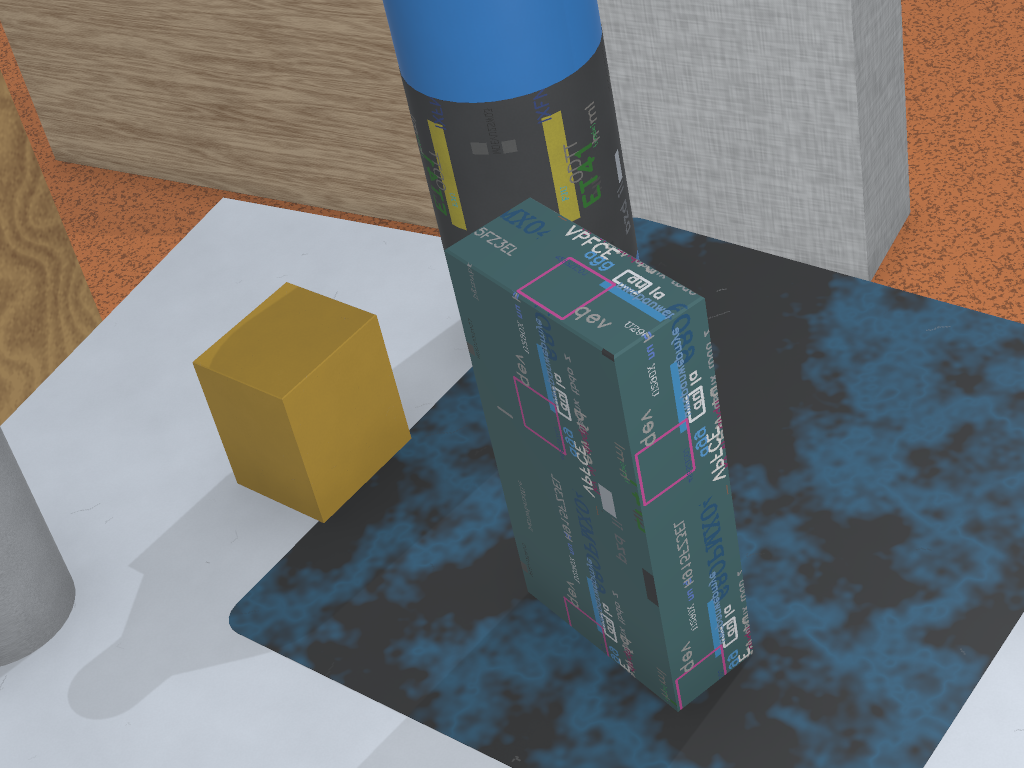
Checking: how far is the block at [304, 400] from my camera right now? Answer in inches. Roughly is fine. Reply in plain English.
Along the camera's viewing axis, the block at [304, 400] is 31 inches out.
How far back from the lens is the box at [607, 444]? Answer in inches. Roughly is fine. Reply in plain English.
The camera's distance to the box at [607, 444] comes out to 25 inches.
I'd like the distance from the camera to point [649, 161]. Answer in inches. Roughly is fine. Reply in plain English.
In this image, the depth of point [649, 161] is roughly 91 inches.
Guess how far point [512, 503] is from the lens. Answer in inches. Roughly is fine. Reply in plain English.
Along the camera's viewing axis, point [512, 503] is 29 inches out.
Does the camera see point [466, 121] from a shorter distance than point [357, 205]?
yes
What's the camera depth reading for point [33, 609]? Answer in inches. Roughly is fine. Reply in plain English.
From the viewpoint of this photo, point [33, 609] is 31 inches away.
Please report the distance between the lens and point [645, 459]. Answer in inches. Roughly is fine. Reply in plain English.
The depth of point [645, 459] is 25 inches.
